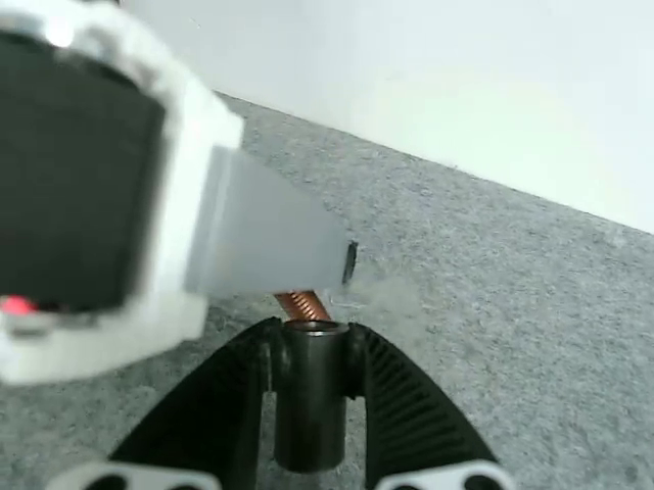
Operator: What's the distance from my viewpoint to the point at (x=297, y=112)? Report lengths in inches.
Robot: The point at (x=297, y=112) sits about 21.4 inches away.
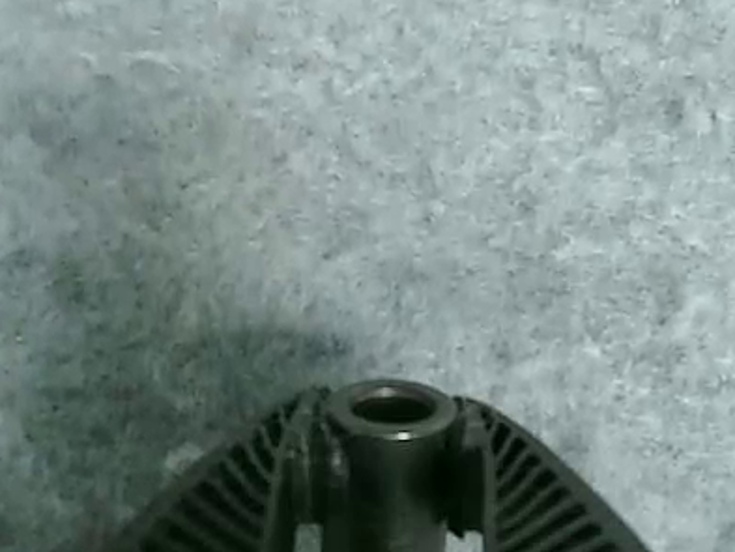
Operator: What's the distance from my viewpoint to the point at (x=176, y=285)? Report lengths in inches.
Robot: The point at (x=176, y=285) sits about 7.1 inches away.
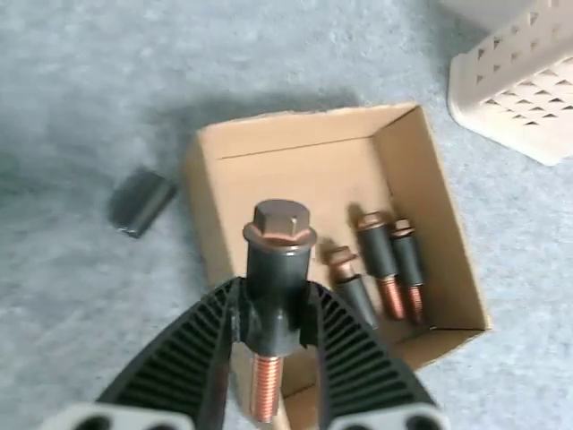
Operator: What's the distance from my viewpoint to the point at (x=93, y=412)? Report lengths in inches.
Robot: The point at (x=93, y=412) sits about 2.8 inches away.
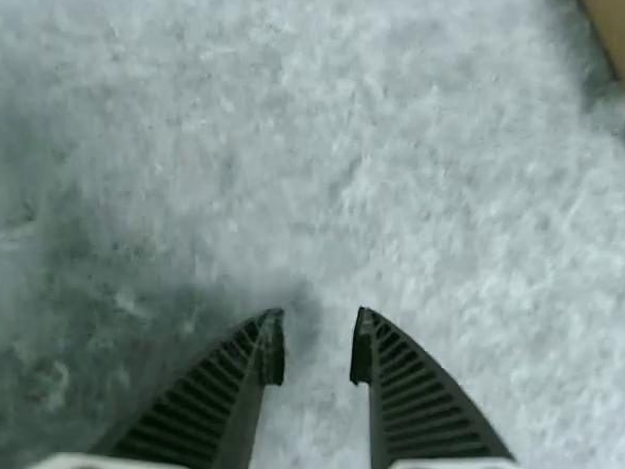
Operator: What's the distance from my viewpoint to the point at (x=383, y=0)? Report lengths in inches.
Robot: The point at (x=383, y=0) sits about 6.9 inches away.
